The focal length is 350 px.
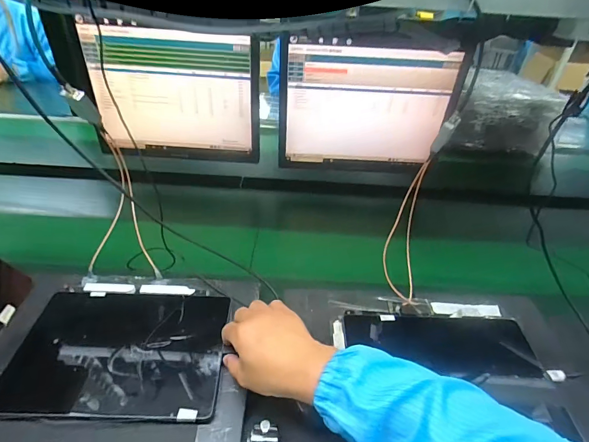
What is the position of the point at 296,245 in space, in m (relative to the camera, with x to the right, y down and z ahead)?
(0.004, 0.051, 0.728)

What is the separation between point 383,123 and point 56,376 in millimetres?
901

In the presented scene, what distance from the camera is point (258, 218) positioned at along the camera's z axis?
3.115ft

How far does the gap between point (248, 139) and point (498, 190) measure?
0.88 meters

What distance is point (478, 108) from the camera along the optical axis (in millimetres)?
1034

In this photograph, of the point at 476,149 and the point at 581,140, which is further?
the point at 581,140

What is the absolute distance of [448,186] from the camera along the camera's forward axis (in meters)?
1.29

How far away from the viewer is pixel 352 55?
2.227 ft

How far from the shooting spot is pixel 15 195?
1081 mm

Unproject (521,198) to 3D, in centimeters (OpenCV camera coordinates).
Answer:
(73.3, -7.3, 113.2)

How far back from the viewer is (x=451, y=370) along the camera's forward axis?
50.6 centimetres

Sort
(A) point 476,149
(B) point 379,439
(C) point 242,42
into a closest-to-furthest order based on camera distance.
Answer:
1. (B) point 379,439
2. (C) point 242,42
3. (A) point 476,149

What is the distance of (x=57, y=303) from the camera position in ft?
2.44

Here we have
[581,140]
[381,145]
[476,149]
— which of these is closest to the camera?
[381,145]

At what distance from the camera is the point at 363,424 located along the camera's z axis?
0.30 m

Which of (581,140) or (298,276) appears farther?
(581,140)

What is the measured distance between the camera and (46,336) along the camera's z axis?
74.8 cm

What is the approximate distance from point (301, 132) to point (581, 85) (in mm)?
1603

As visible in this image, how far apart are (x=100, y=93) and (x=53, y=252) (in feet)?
1.25

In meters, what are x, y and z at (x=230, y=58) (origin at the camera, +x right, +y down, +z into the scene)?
(-0.129, -0.328, 0.707)

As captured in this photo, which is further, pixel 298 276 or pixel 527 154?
pixel 527 154

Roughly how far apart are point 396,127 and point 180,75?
0.48 metres

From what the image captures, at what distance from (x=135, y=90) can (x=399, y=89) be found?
55.8 centimetres
